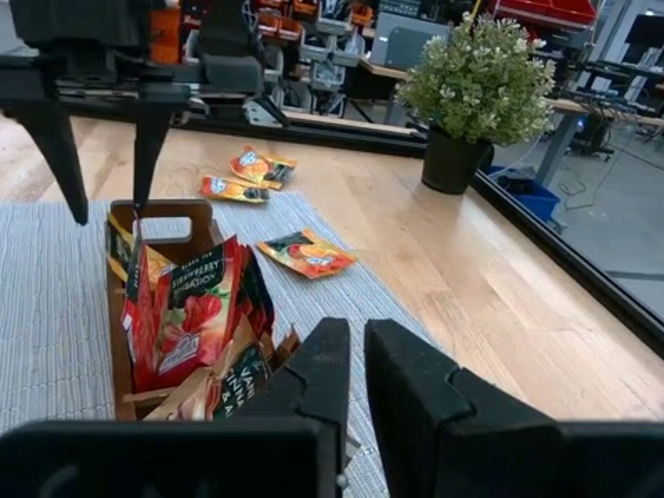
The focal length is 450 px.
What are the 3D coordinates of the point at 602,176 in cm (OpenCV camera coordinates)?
(230.3, -62.0, 392.7)

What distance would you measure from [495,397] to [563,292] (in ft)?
1.465

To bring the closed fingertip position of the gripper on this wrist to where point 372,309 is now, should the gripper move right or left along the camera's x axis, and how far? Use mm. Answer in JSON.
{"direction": "right", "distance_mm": 26}

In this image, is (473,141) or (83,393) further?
(473,141)

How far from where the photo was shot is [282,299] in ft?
1.160

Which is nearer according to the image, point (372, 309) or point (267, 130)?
point (372, 309)

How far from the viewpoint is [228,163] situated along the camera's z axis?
0.567 meters

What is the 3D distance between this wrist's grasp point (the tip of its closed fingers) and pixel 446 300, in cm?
30.8

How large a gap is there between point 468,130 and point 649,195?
394.4cm

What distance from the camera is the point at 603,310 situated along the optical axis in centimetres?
44.3

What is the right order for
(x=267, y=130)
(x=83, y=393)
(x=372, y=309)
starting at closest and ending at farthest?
(x=83, y=393) < (x=372, y=309) < (x=267, y=130)

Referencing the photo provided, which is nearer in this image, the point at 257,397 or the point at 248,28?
the point at 257,397

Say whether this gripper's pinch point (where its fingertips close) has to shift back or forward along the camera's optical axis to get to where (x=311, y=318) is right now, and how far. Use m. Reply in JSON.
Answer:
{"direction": "forward", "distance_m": 0.230}

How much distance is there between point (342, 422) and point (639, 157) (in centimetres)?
577.0

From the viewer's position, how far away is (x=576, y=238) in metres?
2.641

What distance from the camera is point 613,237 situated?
9.120 feet

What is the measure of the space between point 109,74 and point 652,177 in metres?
5.012

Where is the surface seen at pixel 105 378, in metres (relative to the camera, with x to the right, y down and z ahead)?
(-0.131, 0.075, 0.255)

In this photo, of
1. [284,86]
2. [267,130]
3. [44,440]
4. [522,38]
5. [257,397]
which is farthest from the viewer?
[284,86]

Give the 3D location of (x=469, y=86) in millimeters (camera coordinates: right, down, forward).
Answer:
(157, -186, 524)

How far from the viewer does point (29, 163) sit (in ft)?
1.499

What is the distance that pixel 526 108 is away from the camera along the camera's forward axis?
53.2 centimetres

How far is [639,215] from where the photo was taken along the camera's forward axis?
323.5cm

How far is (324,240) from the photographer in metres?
0.438

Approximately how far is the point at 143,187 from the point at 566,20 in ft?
13.643

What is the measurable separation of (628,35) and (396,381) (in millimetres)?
4903

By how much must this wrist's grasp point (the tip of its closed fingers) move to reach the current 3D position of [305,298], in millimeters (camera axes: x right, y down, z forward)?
(-28, 20, 250)
